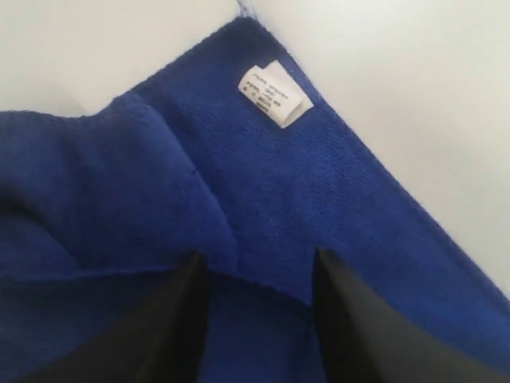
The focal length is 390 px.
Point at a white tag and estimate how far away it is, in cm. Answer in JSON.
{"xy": [275, 93], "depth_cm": 15.0}
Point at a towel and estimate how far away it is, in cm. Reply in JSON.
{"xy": [319, 183], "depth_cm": 14.3}
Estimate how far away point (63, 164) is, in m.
0.151
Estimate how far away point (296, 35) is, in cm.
17.0
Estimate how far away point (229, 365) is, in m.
0.129
